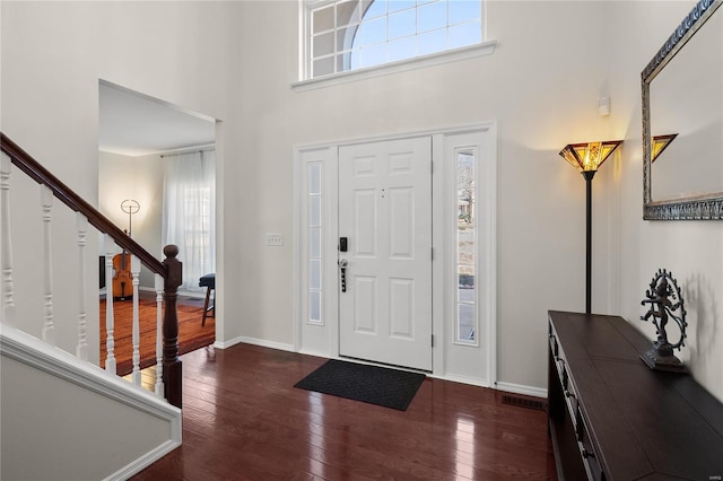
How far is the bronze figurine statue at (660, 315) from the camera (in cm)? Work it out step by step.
Opposite edges: (664, 268), (664, 371)
Real size ≈ 38.1 cm
Size in pixels = 371 - 268 = 103 px
Focal length ≈ 360 px
Depth = focal length × real size / size in pixels = 360 × 38.1 / 103 = 133.2 cm
